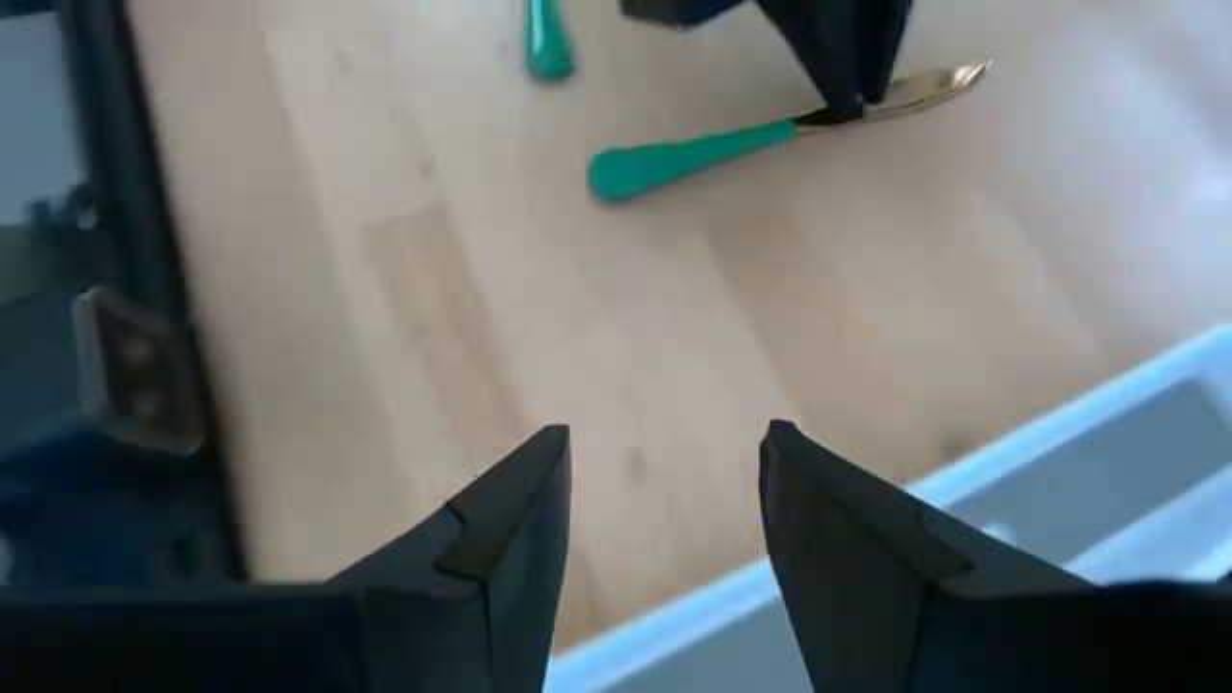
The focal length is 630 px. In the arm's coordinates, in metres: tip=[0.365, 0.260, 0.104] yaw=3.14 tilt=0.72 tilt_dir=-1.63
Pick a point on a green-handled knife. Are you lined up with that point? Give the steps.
Green-handled knife: pixel (636, 170)
Spot straight below the gripper: (630, 518)
Offset right in the image ≈ 0.003 m
Offset up in the image ≈ 0.140 m
Image right, in the arm's axes = (cos(yaw), sin(yaw)) = (cos(3.14), sin(3.14)) = (-1.000, 0.002)
Image up, in the arm's axes = (-sin(yaw), cos(yaw)) = (-0.002, -1.000)
Move = offset right · image right + offset up · image up = 0.003 · (-1.000, 0.002) + 0.140 · (-0.002, -1.000) = (-0.003, -0.140) m
Target = tip + move = (0.365, 0.260) + (-0.003, -0.140) = (0.362, 0.120) m
Length of the move = √((-0.003)² + (-0.140)²) = 0.140 m
Lined up (within 0.02 m)? 0.140 ≥ 0.02, so no
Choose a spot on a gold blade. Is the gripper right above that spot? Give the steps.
Gold blade: pixel (930, 87)
Spot straight below the gripper: (630, 518)
Offset right in the image ≈ 0.149 m
Offset up in the image ≈ 0.206 m
Image right, in the arm's axes = (cos(yaw), sin(yaw)) = (cos(3.14), sin(3.14)) = (-1.000, 0.002)
Image up, in the arm's axes = (-sin(yaw), cos(yaw)) = (-0.002, -1.000)
Move = offset right · image right + offset up · image up = 0.149 · (-1.000, 0.002) + 0.206 · (-0.002, -1.000) = (-0.149, -0.206) m
Target = tip + move = (0.365, 0.260) + (-0.149, -0.206) = (0.216, 0.054) m
Length of the move = √((-0.149)² + (-0.206)²) = 0.254 m
Lined up (within 0.02 m)? 0.254 ≥ 0.02, so no
